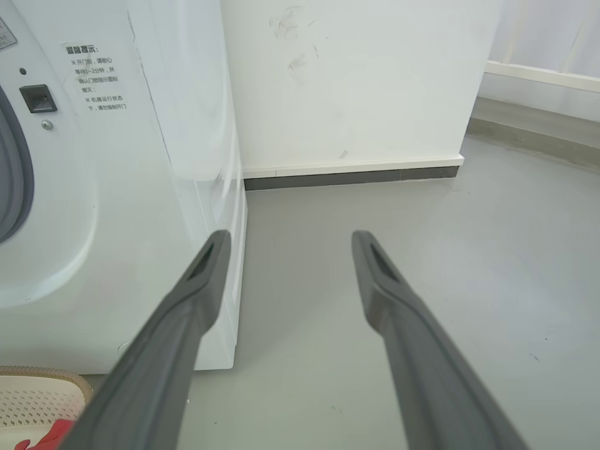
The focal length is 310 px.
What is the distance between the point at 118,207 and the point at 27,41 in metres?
0.149

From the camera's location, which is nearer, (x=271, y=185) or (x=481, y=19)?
(x=481, y=19)

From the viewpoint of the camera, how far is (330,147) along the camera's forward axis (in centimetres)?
93.3

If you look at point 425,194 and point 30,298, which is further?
point 425,194

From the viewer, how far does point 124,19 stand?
7.85 inches

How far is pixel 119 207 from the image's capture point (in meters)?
0.294

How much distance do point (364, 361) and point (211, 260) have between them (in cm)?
55.0

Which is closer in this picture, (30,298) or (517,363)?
(30,298)

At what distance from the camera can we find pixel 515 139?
1.220m

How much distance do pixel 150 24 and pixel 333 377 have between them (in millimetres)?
559

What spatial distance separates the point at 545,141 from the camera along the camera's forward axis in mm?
1158

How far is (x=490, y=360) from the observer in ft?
1.861

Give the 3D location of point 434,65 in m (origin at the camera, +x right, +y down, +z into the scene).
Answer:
(0.347, -0.416, 0.800)

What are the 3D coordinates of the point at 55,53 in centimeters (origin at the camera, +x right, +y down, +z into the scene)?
(-17.6, -12.4, 20.5)

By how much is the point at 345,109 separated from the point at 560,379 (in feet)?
2.469

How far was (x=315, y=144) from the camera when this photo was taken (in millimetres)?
924

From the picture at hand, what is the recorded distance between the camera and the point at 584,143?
3.614 feet
